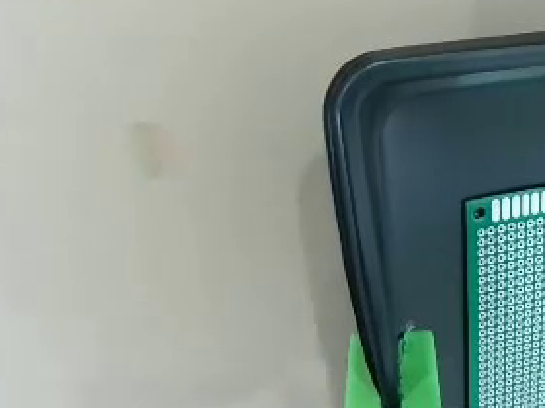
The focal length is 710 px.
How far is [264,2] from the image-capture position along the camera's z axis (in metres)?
0.14

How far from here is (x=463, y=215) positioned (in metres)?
0.15

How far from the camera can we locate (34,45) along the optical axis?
13.6 cm

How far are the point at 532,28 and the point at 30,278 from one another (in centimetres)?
12.5

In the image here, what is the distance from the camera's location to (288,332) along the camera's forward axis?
0.17m

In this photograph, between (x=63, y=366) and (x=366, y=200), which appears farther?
(x=63, y=366)

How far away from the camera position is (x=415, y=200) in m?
0.14

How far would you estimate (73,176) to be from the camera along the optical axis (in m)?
0.15

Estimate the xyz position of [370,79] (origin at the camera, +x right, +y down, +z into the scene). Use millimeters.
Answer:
(15, -20, 109)

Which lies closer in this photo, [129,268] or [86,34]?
[86,34]

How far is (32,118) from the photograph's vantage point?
142 mm

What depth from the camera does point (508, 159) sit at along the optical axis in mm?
141

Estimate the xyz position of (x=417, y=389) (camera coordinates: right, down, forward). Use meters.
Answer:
(0.026, 0.034, 0.125)

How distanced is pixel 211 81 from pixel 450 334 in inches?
3.06

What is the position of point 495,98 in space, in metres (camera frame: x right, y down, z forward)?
(0.045, -0.021, 0.137)

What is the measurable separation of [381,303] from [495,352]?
0.05m

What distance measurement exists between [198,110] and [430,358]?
6.8cm

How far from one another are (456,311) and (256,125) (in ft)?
0.20

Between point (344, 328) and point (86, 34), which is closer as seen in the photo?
point (86, 34)

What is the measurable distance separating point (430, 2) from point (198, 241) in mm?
71

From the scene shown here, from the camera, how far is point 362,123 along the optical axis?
0.371ft
